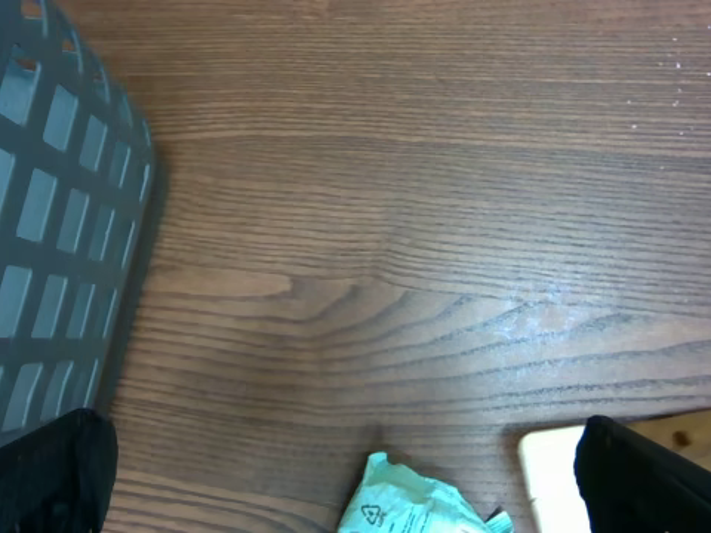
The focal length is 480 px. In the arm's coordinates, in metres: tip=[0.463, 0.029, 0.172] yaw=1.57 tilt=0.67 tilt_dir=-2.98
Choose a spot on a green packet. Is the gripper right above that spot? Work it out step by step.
Green packet: at (405, 502)
Spot straight below the gripper: (377, 391)
Gap right in the image ≈ 0.014 m
Gap up in the image ≈ -0.051 m
Image right, in the arm's axes = (cos(yaw), sin(yaw)) = (cos(1.57), sin(1.57)) = (0.001, 1.000)
Image up, in the arm's axes = (-sin(yaw), cos(yaw)) = (-1.000, 0.001)
Move = gap right × image right + gap up × image up = 0.014 × (0.001, 1.000) + (-0.051) × (-1.000, 0.001) = (0.051, 0.014) m
Target = tip + move = (0.463, 0.029) + (0.051, 0.014) = (0.514, 0.043) m
Distance to move = √(0.051² + 0.014²) = 0.053 m
Lined up (within 0.02 m)? 0.053 ≥ 0.02, so no
